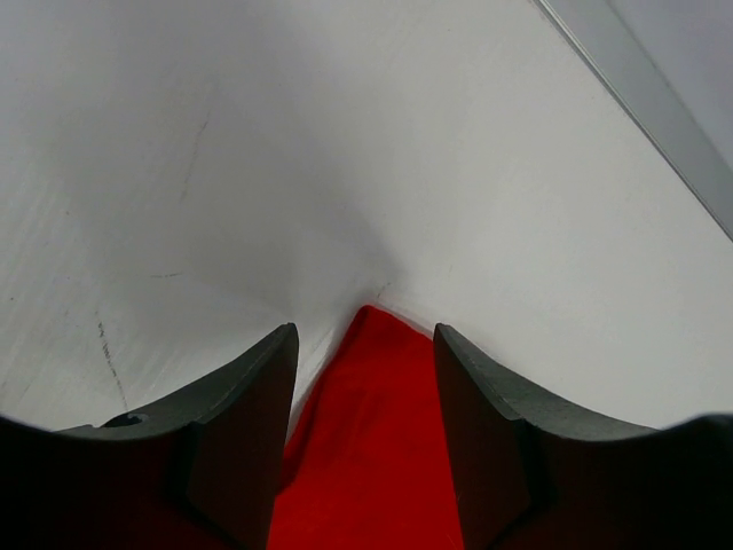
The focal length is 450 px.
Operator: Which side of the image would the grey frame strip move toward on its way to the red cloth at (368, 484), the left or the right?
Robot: left
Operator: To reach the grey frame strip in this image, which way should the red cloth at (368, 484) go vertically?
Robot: up
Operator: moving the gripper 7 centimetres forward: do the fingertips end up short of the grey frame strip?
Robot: Yes.
